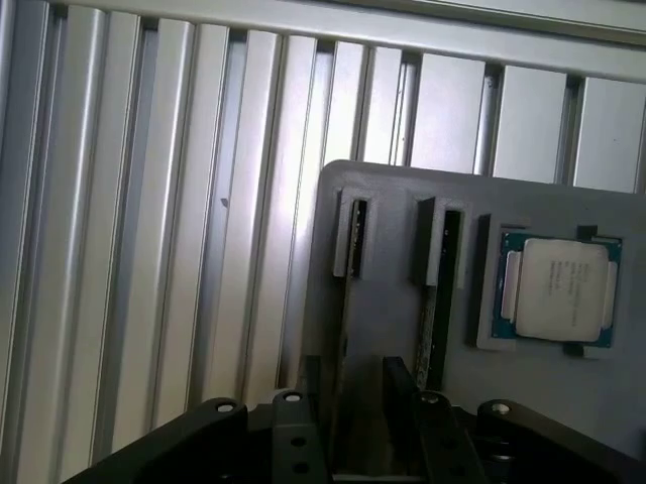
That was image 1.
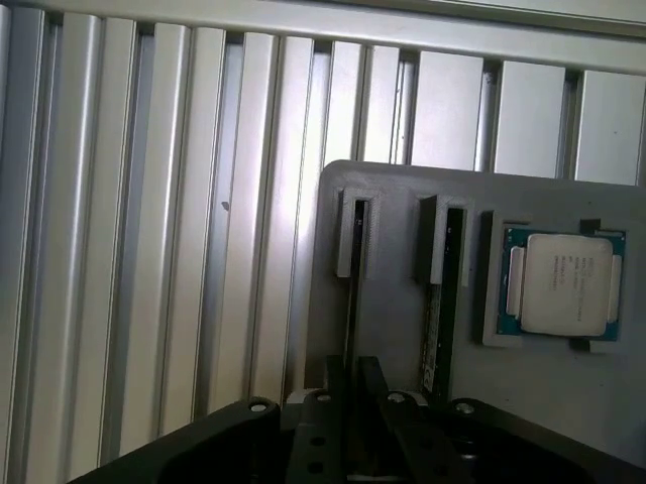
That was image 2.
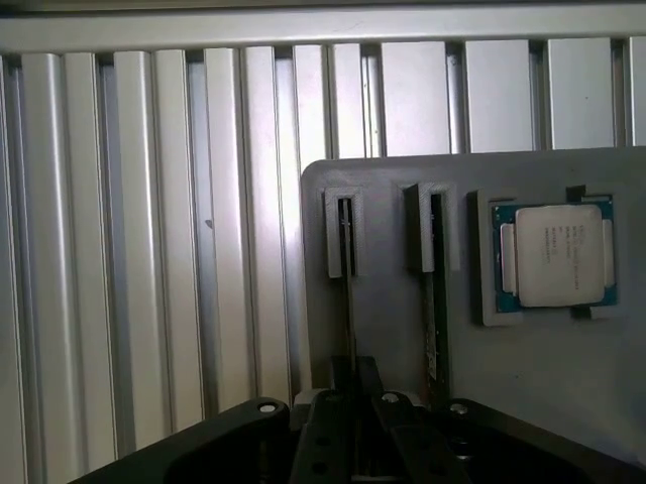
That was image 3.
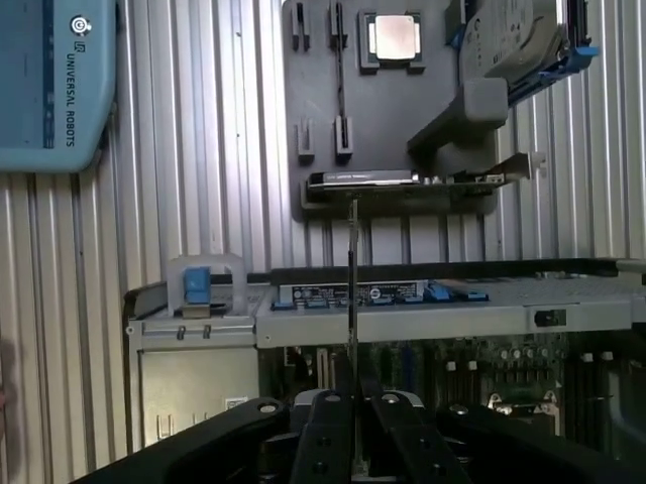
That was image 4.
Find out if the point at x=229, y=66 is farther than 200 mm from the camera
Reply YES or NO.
YES
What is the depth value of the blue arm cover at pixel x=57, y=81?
Depth: 336 mm.
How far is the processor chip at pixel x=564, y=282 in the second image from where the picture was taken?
Approximately 165 mm.
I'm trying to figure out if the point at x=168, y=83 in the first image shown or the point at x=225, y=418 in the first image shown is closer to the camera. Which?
Closer: the point at x=225, y=418 in the first image shown
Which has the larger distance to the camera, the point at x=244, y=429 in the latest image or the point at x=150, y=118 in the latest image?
The more distant is the point at x=150, y=118 in the latest image.
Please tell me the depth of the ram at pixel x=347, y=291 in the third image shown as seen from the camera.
164 mm, roughly.
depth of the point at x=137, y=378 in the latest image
The depth is 222 mm.
